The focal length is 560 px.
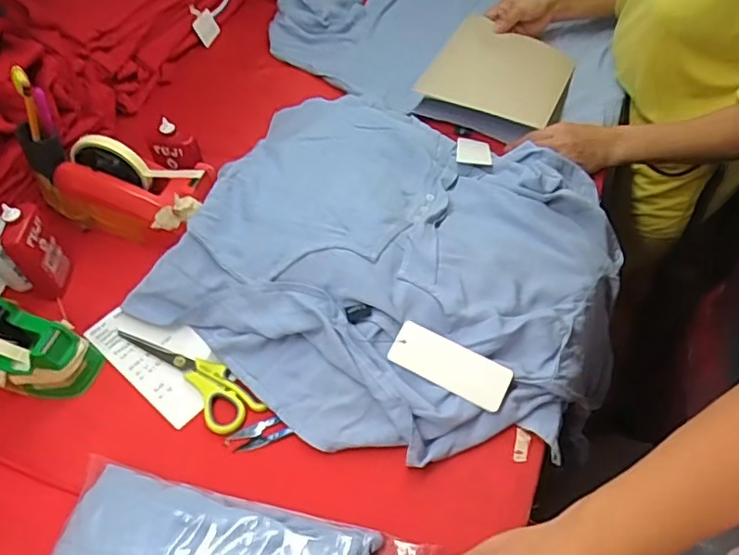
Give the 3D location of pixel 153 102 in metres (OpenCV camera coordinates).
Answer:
(-0.339, -0.275, 0.912)

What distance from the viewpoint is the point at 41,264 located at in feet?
2.050

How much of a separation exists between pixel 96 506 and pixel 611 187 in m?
0.870

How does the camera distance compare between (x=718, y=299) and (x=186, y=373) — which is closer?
(x=186, y=373)

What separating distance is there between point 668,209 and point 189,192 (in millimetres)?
759

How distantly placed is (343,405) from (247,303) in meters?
0.150

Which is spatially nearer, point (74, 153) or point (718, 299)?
point (74, 153)

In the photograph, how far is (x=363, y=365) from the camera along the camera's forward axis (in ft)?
1.836

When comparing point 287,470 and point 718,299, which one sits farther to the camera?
point 718,299

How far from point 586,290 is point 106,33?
723 mm

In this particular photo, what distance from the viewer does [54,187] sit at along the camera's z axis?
2.269 feet

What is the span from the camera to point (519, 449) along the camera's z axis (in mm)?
546

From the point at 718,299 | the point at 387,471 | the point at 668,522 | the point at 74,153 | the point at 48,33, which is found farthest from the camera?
the point at 718,299

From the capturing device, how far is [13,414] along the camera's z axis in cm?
58.2

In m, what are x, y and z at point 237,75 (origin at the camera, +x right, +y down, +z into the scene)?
(-0.215, -0.331, 0.942)

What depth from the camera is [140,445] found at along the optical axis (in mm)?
561

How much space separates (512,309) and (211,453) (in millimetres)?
335

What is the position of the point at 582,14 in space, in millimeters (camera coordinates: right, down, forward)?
(368, -453, 950)

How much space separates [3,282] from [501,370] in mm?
560

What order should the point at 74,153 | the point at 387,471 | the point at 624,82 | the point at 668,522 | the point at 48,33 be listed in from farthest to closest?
the point at 624,82 > the point at 48,33 > the point at 74,153 > the point at 387,471 > the point at 668,522

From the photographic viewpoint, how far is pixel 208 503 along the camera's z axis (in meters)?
0.506

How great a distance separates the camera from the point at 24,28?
0.766 metres

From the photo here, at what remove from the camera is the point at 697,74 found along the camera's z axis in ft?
2.426
